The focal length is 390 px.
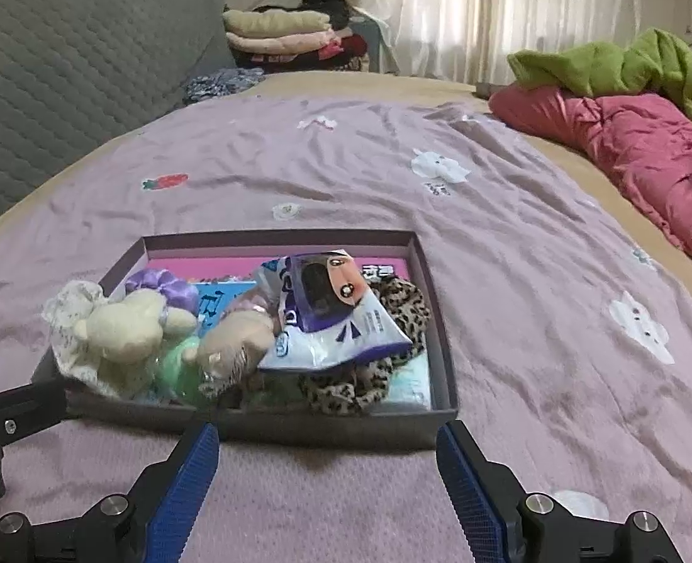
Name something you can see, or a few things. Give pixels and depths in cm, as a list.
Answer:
- pink bow (244, 306): 25.3 cm
- purple-and-white packet (331, 315): 20.9 cm
- shallow dark box (319, 432): 21.2 cm
- leopard-print cloth (369, 378): 20.9 cm
- purple bow (167, 287): 25.8 cm

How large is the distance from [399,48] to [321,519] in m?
2.862

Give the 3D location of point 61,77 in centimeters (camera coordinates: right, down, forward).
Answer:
(-66.3, -51.7, 65.0)

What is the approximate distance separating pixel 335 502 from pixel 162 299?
0.174 meters

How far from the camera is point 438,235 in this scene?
0.423m

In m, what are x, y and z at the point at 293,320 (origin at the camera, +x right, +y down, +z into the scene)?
(-0.029, 0.021, 0.211)

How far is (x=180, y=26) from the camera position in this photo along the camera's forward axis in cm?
114.0

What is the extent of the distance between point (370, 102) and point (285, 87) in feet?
1.591

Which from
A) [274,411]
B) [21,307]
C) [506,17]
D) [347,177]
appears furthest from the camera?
[506,17]

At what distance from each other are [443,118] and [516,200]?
0.430m

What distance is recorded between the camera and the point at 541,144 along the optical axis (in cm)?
83.4

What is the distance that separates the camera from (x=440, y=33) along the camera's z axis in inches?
89.14

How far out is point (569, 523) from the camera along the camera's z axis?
6.1 centimetres

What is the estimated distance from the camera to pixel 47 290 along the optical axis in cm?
34.7

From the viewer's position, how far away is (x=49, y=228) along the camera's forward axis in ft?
1.493

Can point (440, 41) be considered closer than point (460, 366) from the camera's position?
No

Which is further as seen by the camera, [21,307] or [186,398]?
[21,307]

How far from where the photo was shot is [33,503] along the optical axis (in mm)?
165
